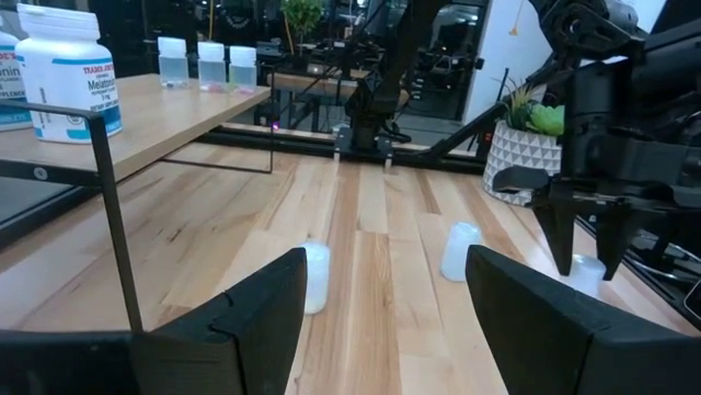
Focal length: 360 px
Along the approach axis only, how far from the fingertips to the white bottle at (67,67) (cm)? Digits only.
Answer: 14.3
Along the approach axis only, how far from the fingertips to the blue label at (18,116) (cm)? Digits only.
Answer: 15.7
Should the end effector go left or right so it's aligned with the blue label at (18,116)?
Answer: left
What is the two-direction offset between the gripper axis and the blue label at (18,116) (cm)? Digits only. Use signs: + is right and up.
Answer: -25.0, 2.6
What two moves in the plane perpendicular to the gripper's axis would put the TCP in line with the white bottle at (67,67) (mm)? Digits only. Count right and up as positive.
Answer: -195, 59
